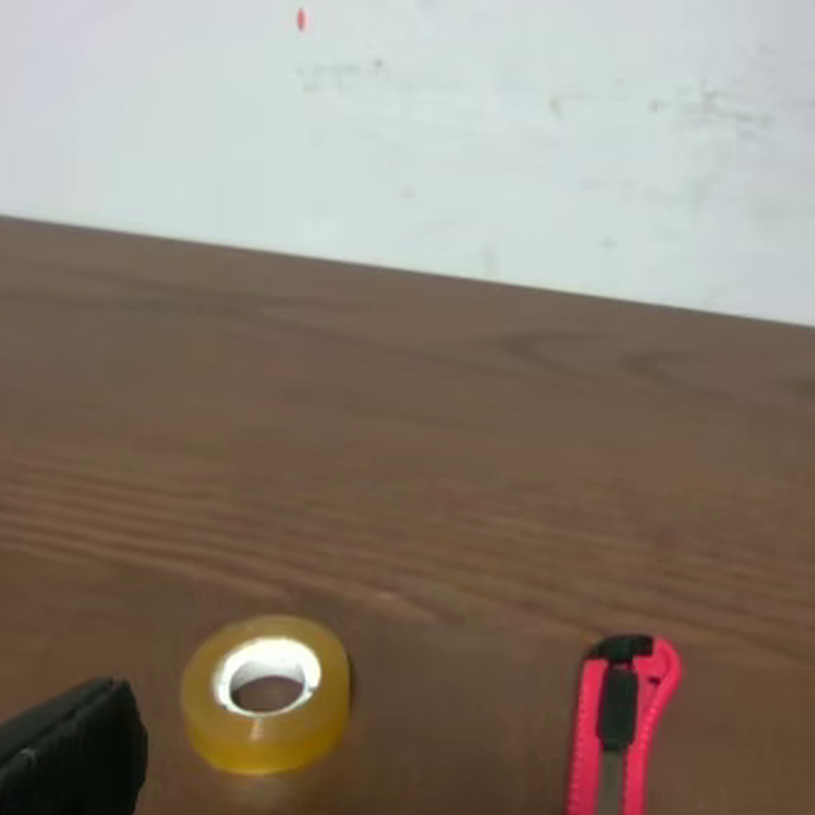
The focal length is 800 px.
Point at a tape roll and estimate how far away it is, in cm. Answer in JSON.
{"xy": [257, 742], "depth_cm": 25.8}
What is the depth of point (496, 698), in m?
0.299
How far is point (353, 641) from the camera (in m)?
0.316
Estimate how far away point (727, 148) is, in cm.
53.7
